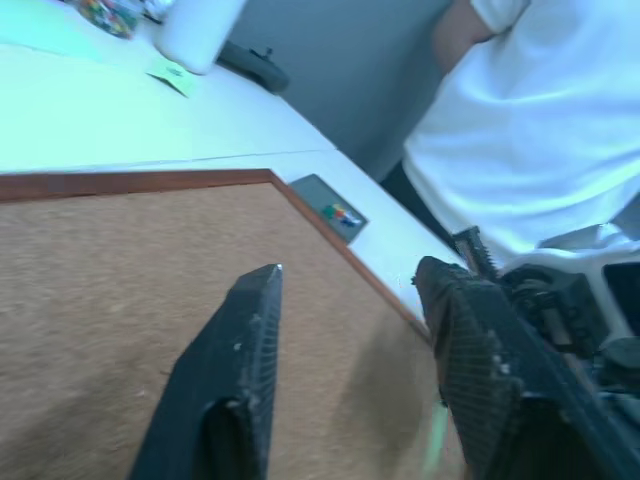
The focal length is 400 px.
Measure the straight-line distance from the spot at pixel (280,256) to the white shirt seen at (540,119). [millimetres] 517 mm
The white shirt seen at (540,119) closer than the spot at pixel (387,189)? Yes
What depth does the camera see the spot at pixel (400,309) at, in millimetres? 352 mm
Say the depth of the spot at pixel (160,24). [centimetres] 57.4 cm
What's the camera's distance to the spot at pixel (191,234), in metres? 0.243 m
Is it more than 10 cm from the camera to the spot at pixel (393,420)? Yes
